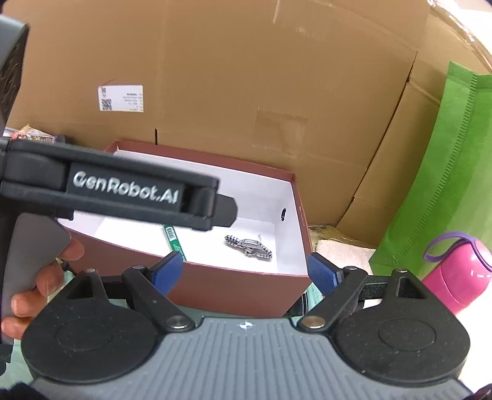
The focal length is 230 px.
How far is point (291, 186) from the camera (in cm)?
33.1
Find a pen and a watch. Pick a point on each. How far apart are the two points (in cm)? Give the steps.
Pen: pixel (175, 240), depth ≈ 31.1 cm
Watch: pixel (250, 246), depth ≈ 32.6 cm
Difference across the image ≈ 10.6 cm
Depth difference = 32.6 − 31.1 = 1.5 cm
Total distance = √(difference across the image² + depth difference²) = √(10.6² + 1.5²) = 10.7 cm
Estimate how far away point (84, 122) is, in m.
0.282
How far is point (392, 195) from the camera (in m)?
0.350
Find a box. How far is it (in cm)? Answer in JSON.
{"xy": [237, 286], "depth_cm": 20.2}
